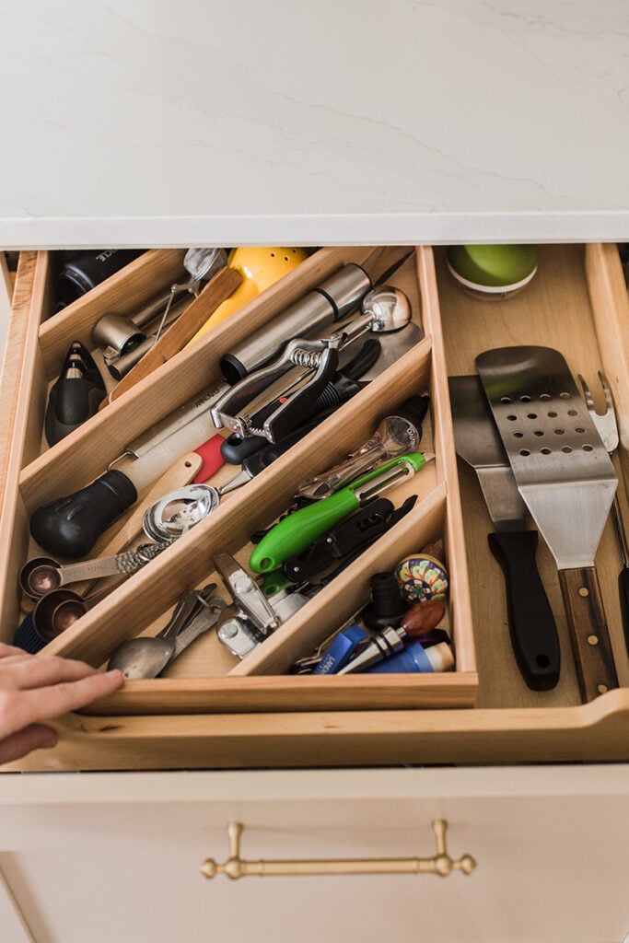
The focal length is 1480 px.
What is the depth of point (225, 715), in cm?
118.6
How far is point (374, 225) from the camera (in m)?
1.38
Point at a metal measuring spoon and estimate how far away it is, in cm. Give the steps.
Position in the image: (84, 570)
Opposite edges: (20, 581), (159, 552)
Span in pixels = √((159 - 20)² + (581 - 552)²) = 142 px
Physical span ≈ 12.3 cm
Depth = focal length × physical span / span in pixels = 1480 × 12.3 / 142 = 128.2 cm
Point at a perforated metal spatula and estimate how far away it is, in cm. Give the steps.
Position in the image: (558, 484)
Opposite edges: (524, 349), (606, 689)
Span in pixels = √((606 - 524)² + (689 - 349)²) = 350 px
Physical span ≈ 31.7 cm
Depth = focal length × physical span / span in pixels = 1480 × 31.7 / 350 = 134.0 cm
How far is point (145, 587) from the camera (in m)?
1.24
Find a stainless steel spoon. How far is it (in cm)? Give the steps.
Position in the image: (167, 641)
Opposite edges: (109, 669), (221, 599)
Span in pixels = √((221 - 109)² + (669 - 599)²) = 132 px
Physical span ≈ 11.3 cm
Depth = focal length × physical span / span in pixels = 1480 × 11.3 / 132 = 126.7 cm
